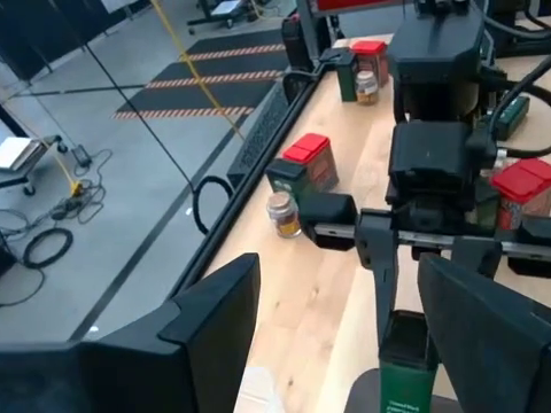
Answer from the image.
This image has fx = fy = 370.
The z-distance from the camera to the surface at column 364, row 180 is 57 cm.
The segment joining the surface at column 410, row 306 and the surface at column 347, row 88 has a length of 48 cm.
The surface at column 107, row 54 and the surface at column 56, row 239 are 330 cm apart.
